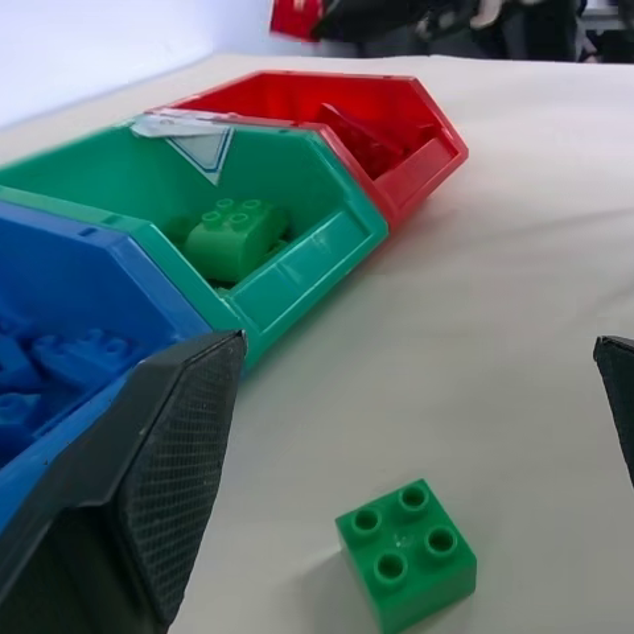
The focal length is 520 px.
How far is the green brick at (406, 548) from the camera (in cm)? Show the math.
Real size ≈ 3.6 cm
Endpoints: (382, 497), (436, 611)
Apparent size = √((436 − 382)² + (611 − 497)²) = 126 px
Distance from the camera = focal length × real size / apparent size = 520 × 3.6 / 126 = 14.9 cm
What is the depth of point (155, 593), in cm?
6.3
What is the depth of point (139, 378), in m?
0.074
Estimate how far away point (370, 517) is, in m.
0.156
